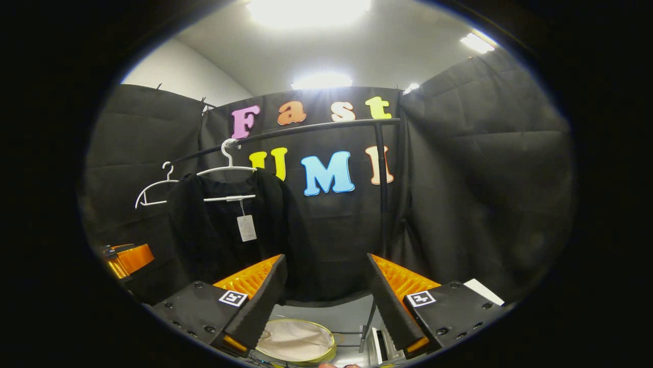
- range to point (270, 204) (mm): 497
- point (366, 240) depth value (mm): 1069
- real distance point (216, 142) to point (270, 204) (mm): 1080
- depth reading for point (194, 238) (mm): 299
